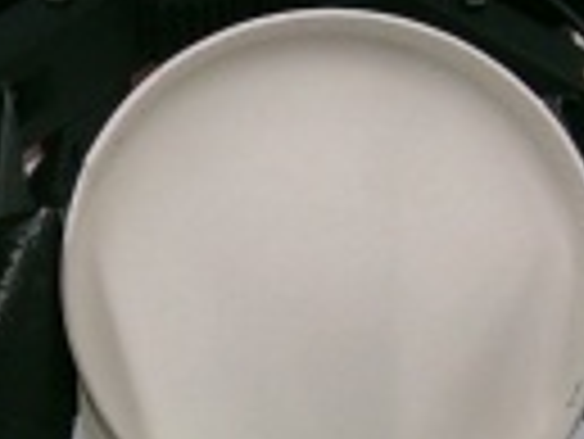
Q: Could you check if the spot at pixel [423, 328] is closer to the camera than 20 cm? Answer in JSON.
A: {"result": true}
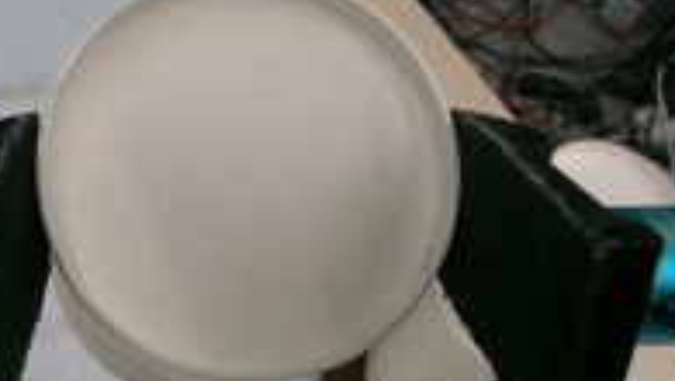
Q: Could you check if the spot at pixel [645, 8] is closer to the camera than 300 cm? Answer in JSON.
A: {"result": true}
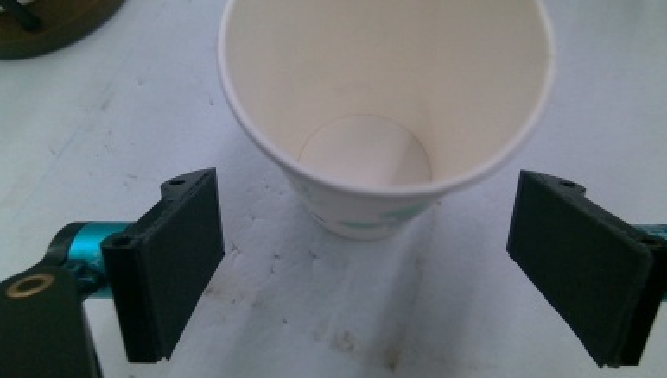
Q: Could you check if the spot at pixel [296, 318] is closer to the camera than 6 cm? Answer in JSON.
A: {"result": false}
